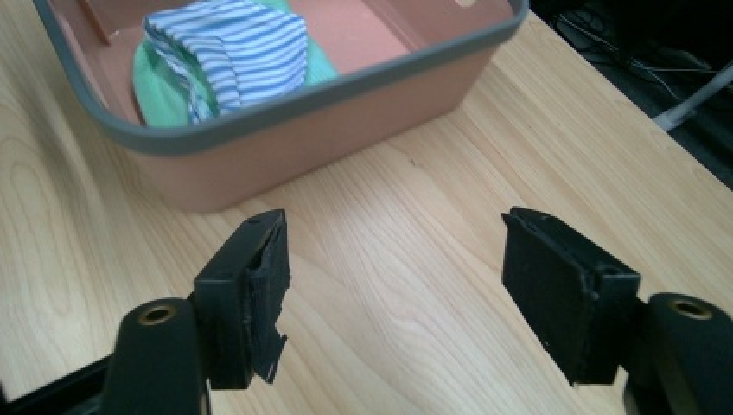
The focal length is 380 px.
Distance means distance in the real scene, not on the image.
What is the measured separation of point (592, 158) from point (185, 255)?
32.5cm

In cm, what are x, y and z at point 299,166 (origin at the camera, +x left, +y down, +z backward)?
(4.3, -2.6, -24.5)

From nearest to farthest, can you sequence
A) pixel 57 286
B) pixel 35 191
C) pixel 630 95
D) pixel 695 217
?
pixel 57 286, pixel 35 191, pixel 695 217, pixel 630 95

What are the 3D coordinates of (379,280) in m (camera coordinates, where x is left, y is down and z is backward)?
(-0.008, 0.046, -0.234)

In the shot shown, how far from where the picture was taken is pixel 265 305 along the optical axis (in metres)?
0.076

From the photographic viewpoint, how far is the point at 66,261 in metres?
0.209

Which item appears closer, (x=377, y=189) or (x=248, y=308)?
(x=248, y=308)

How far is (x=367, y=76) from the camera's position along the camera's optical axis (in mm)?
194

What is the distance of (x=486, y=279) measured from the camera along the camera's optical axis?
0.249 m

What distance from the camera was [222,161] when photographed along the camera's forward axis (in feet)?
0.622

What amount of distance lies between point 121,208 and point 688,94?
194.9cm

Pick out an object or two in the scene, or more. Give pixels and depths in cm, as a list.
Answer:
- bin [346, 113]: 21.8 cm
- striped cloth [234, 42]: 27.0 cm

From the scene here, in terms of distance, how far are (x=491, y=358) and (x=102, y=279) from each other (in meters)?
0.229

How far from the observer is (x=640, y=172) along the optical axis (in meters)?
0.323

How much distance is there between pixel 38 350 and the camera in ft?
0.616

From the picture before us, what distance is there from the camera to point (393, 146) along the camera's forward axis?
0.287 metres

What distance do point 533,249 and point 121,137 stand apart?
0.162 metres

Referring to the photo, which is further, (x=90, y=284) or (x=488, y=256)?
(x=488, y=256)
